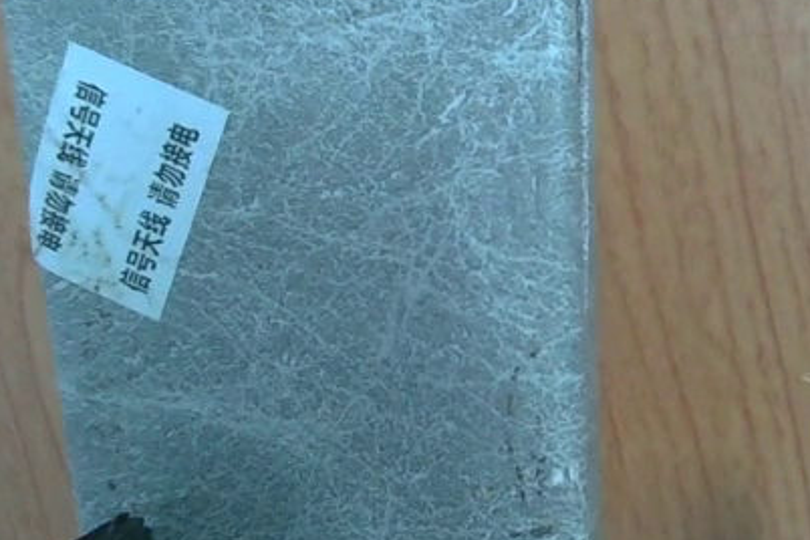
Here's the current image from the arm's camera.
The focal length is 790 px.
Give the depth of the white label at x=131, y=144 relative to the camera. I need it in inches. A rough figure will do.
3 inches

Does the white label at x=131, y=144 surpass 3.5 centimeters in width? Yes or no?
No

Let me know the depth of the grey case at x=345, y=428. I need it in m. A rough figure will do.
0.09 meters

